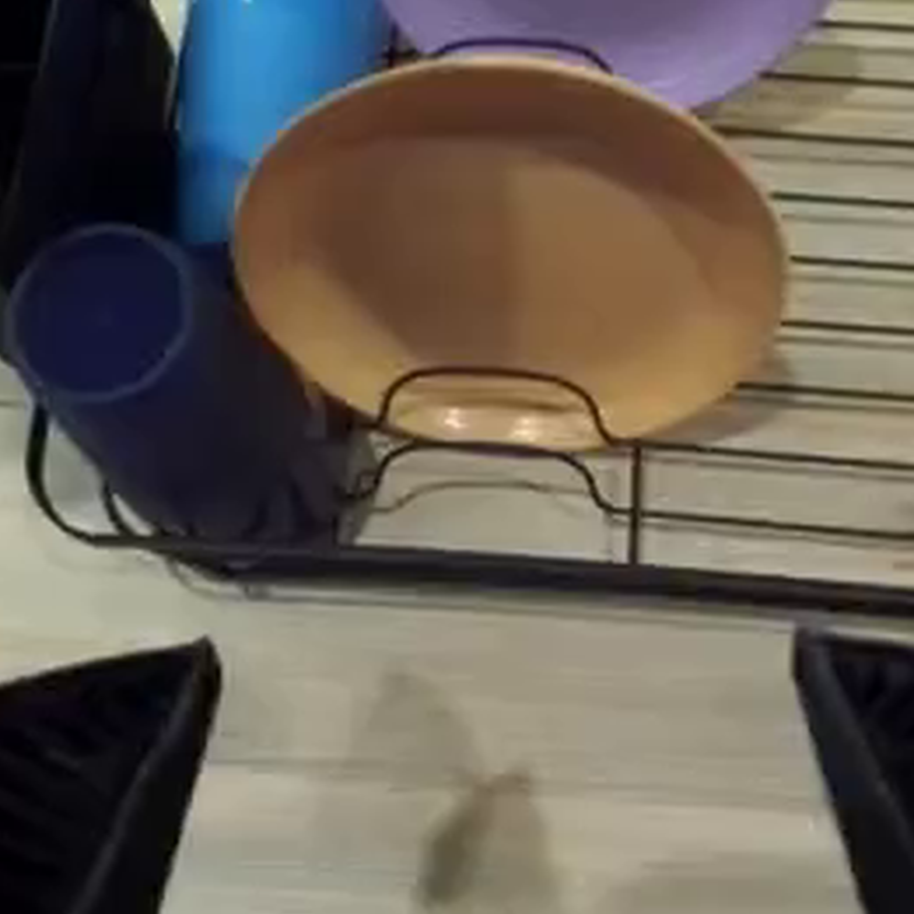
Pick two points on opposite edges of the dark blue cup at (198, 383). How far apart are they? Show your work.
True size ≈ 6.0 cm
Edge pixels: (98, 468), (259, 333)
Apparent size = √((259 − 98)² + (468 − 333)²) = 210 px
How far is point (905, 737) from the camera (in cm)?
15.3
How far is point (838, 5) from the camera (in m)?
0.539
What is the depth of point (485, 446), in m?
0.479
